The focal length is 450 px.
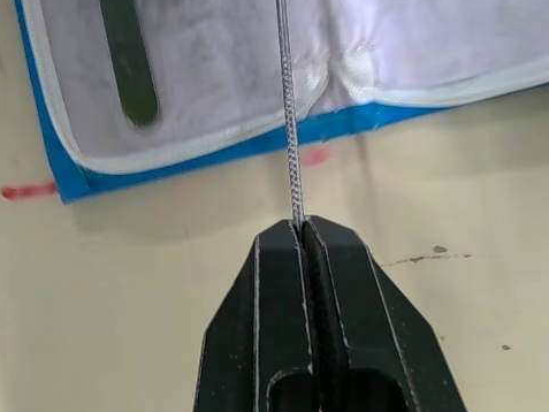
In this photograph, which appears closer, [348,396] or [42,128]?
[348,396]

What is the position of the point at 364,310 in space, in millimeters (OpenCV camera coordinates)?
(13, 15, 66)

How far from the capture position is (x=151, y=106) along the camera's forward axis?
145 millimetres

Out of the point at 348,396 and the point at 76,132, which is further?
the point at 76,132

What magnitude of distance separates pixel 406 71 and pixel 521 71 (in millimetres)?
37

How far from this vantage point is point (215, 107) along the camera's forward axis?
14.6cm

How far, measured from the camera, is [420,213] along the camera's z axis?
15.6cm

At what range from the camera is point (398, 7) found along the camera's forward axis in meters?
0.149

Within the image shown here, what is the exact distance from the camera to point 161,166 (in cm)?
14.7

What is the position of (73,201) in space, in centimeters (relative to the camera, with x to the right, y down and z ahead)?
(-6.8, -0.1, 14.8)

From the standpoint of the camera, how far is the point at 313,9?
0.148 m

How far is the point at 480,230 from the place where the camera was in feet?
0.519

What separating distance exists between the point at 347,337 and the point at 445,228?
109 mm

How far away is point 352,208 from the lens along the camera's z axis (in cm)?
15.3

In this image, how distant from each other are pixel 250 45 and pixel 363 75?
0.038 metres

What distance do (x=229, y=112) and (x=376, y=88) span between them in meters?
0.049

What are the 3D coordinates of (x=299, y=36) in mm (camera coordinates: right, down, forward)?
(8, -56, 148)

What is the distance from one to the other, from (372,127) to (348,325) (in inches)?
3.90

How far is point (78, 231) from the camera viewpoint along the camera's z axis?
0.487ft

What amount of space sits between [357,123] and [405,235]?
42 mm
